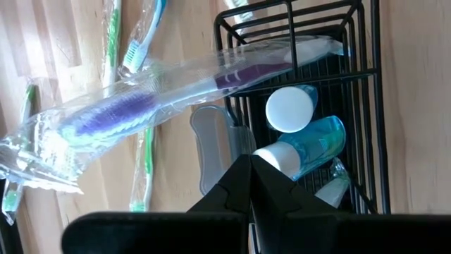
How wide do my fingers need to spread to hold the white round cap @ (x=290, y=109) in cm?
2 cm.
what's the real distance the toothbrush @ (x=137, y=50) to the white round cap @ (x=290, y=109)
(in cm)
18 cm.
How far is the toothbrush @ (x=137, y=50) from where the picture was taken in cm?
23 cm.
